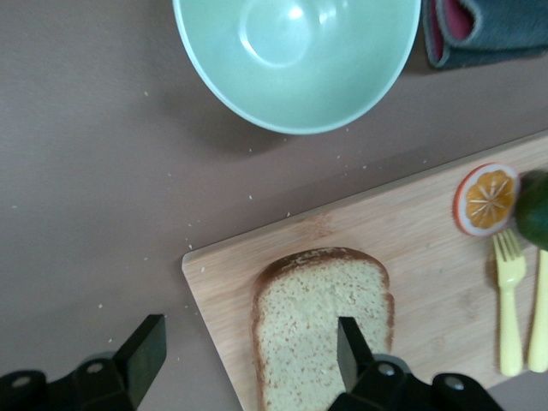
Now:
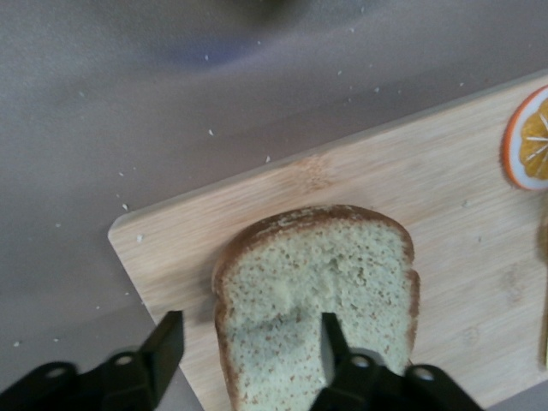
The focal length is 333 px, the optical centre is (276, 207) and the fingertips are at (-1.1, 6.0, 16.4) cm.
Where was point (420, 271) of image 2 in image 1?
[396, 294]
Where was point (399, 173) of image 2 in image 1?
[379, 225]
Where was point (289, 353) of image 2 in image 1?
[301, 350]
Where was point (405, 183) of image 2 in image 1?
[384, 232]
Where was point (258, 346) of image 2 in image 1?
[279, 345]
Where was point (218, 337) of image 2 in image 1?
[253, 338]
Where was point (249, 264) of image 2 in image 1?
[276, 288]
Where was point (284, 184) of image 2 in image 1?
[300, 233]
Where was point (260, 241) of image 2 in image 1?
[284, 273]
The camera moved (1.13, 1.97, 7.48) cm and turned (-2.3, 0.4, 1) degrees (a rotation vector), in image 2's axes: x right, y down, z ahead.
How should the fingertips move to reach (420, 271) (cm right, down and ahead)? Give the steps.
In image 1: (396, 294)
Lens distortion: small
Corrected for the turn = (396, 294) rotated by (2.3, -0.4, -1) degrees = (394, 278)
Disparity in x = 394 - 420 = -26 px
Pixels from centre = 394 - 276 = 118 px
Depth = (focal length * move right - pixels from centre * move ahead) / disparity = (333 * 1.13 - 118 * 7.48) / (-26) = (376.29 - 882.64) / (-26) = -506.35 / (-26) = 19.5 cm
Right of the camera ~ 8.6 cm
Down from the camera ~ 3.8 cm
Offset = (right, down, depth) - fingertips = (8.6, 3.8, 19.5) - (-1.1, 6.0, 16.4) = (9.7, -2.2, 3.1) cm
Would closing now pinch that exact spot? no
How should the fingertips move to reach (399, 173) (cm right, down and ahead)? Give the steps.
In image 1: (379, 225)
Lens distortion: small
Corrected for the turn = (379, 225) rotated by (2.3, -0.4, -1) degrees = (377, 210)
Disparity in y = 210 - 173 = 37 px
Pixels from centre = 210 - 207 = 3 px
Depth = (focal length * move down - pixels from centre * move ahead) / disparity = (333 * 1.97 - 3 * 7.48) / 37 = (656.01 - 22.44) / 37 = 633.57 / 37 = 17.1 cm
Right of the camera = (x - centre x) * depth / focal length = (399 - 276) * 17.1 / 333 = 6.3 cm
Down from the camera = (y - centre y) * depth / focal length = (173 - 207) * 17.1 / 333 = -1.7 cm
Offset = (right, down, depth) - fingertips = (6.3, -1.7, 17.1) - (-1.1, 6.0, 16.4) = (7.4, -7.7, 0.7) cm
Would closing now pinch that exact spot? no
